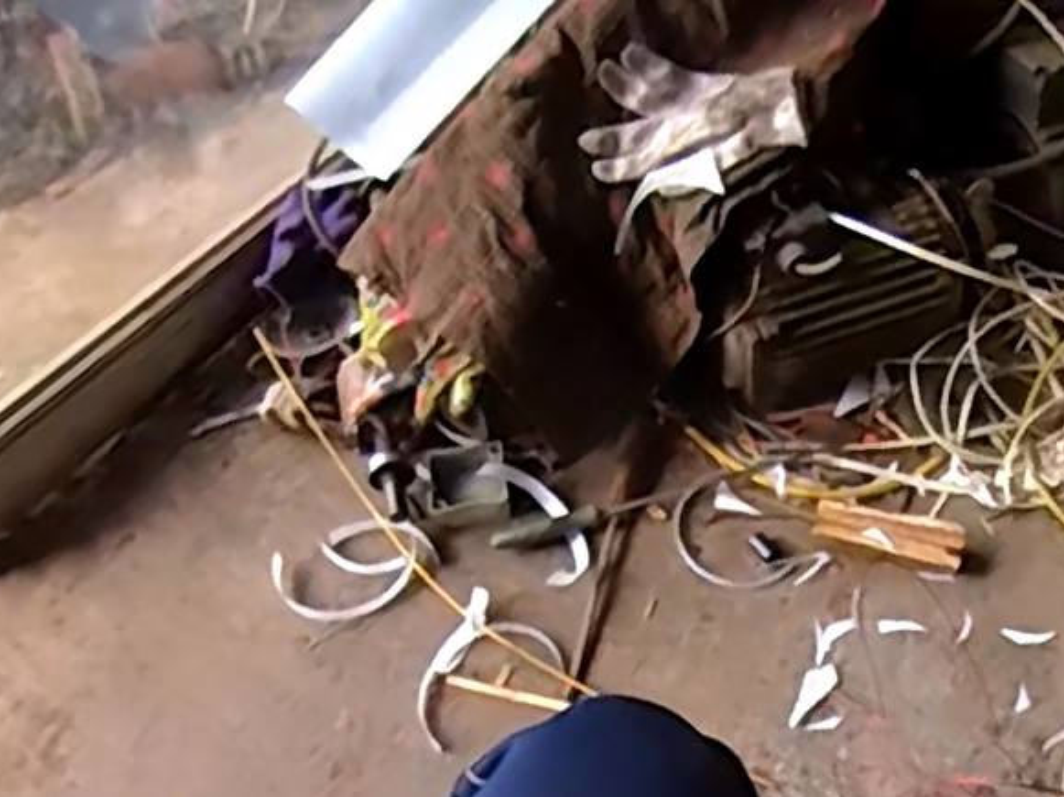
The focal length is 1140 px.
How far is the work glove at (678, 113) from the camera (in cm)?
100.3
